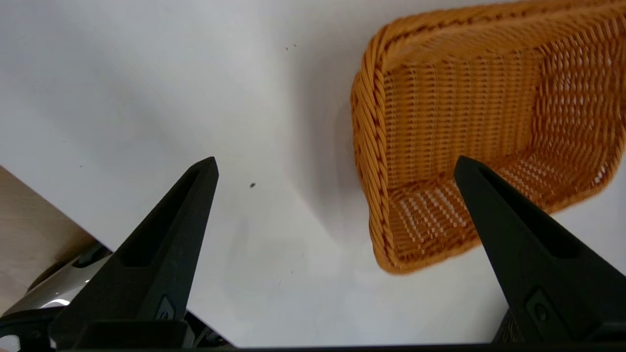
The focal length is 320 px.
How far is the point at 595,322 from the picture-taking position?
63 millimetres

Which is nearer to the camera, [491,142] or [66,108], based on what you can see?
[66,108]

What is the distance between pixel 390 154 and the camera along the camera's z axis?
309 millimetres

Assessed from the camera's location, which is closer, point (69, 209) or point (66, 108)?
point (66, 108)

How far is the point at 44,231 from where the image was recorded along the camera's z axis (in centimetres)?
82.2

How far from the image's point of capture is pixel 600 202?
0.491 m

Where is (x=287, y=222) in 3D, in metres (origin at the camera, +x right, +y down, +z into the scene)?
(-0.030, 0.041, 0.309)

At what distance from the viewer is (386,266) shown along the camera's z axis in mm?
254

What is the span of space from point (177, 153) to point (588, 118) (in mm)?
407

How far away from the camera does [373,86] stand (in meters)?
0.199

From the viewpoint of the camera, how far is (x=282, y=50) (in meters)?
0.253

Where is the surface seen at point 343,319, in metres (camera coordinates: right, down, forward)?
(0.031, 0.168, 0.381)

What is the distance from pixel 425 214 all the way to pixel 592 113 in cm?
21.0

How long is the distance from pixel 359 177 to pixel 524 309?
237 mm

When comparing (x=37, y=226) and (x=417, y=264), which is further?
(x=37, y=226)

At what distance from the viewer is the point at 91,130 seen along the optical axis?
0.744ft

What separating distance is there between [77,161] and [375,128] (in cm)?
21.7
